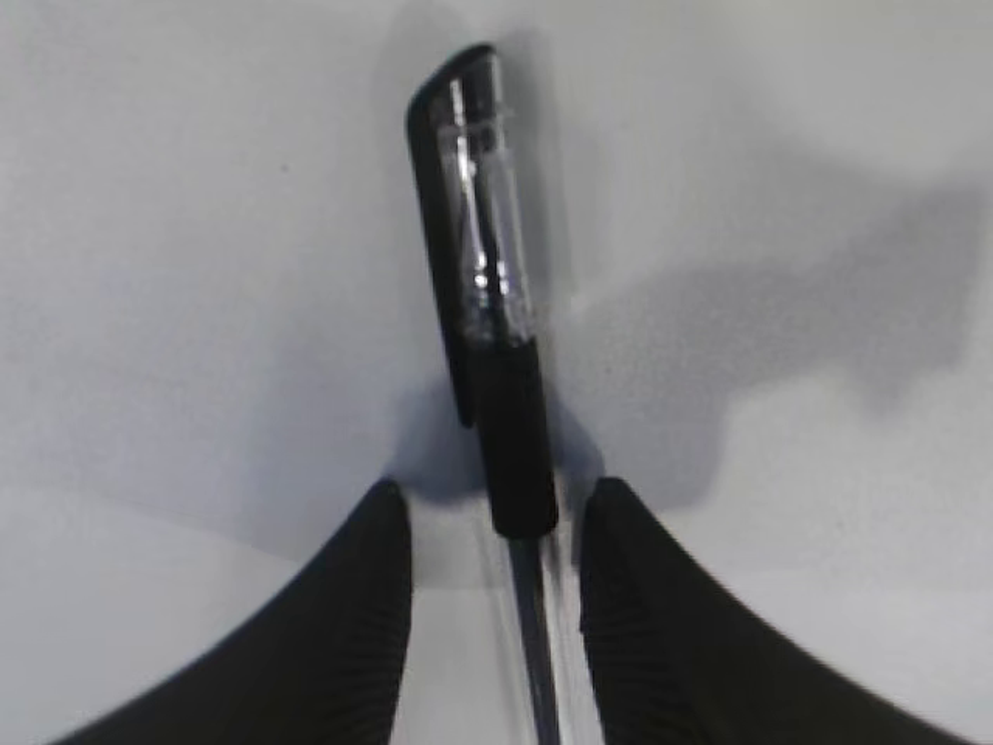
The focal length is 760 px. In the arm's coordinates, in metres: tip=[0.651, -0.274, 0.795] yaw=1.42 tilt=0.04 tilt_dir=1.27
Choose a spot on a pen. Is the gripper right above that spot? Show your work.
Pen: at (500, 359)
Spot straight below the gripper: (492, 502)
Gap right in the picture ≈ 0.001 m
Gap up in the picture ≈ 0.028 m
Picture right, in the arm's axes = (cos(yaw), sin(yaw)) = (cos(1.42), sin(1.42)) = (0.150, 0.989)
Picture up, in the arm's axes = (-sin(yaw), cos(yaw)) = (-0.989, 0.150)
Move = gap right × picture right + gap up × picture up = 0.001 × (0.150, 0.989) + 0.028 × (-0.989, 0.150) = (-0.028, 0.005) m
Target = tip + move = (0.651, -0.274) + (-0.028, 0.005) = (0.623, -0.269) m
Length of the move = √((-0.028)² + 0.005²) = 0.028 m
Lined up (within 0.02 m)? 0.028 ≥ 0.02, so no
